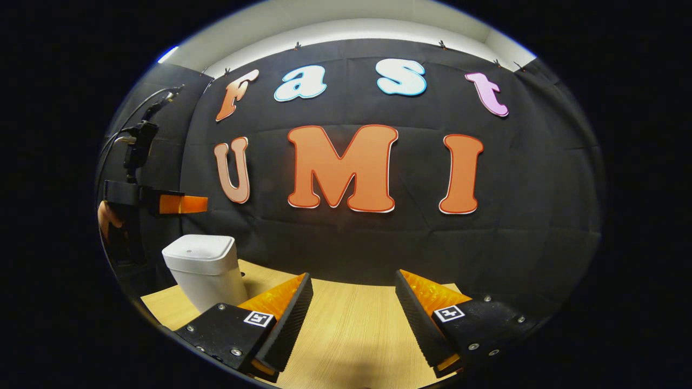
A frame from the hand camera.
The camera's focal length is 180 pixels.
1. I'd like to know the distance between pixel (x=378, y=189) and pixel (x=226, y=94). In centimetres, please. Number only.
96.0
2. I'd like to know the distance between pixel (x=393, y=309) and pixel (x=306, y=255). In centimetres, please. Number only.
39.5
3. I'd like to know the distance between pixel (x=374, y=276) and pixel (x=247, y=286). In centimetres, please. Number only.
51.6
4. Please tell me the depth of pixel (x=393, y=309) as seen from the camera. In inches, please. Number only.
18.2
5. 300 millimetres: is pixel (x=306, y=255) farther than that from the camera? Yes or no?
yes
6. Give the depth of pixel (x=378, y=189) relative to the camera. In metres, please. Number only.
0.505
